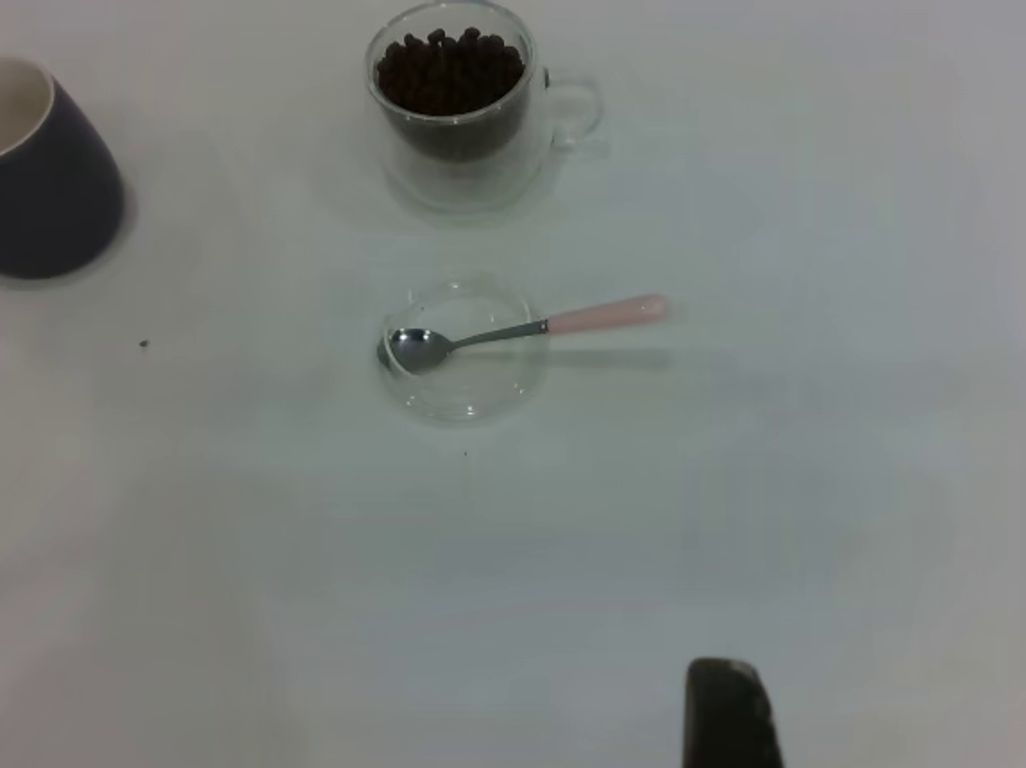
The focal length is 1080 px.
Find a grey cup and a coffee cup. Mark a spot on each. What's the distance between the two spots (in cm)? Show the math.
Grey cup: at (43, 168), depth ≈ 53.9 cm
Coffee cup: at (451, 99), depth ≈ 55.6 cm
Offset in the image plane ≈ 20.2 cm
Depth offset = 55.6 − 53.9 = 1.7 cm
Straight-line distance = √(offset in the image plane² + depth offset²) = √(20.2² + 1.7²) = 20.3 cm
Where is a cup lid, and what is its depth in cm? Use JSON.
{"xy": [460, 350], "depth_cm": 55.2}
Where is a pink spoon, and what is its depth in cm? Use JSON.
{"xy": [526, 331], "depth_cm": 55.5}
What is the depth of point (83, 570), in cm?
50.7
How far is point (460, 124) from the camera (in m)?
0.532
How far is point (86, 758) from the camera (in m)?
0.465
